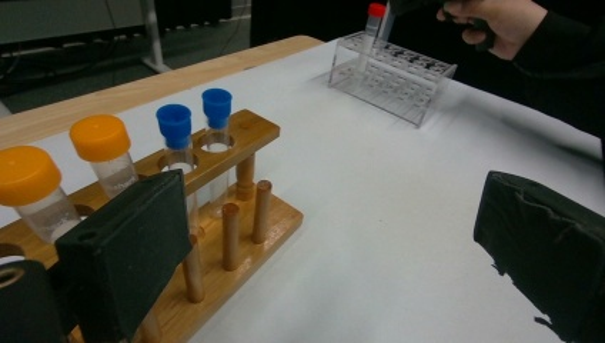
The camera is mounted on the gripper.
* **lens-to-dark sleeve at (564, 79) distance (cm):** 39.2
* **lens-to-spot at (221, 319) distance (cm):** 19.9
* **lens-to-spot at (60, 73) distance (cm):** 157.8
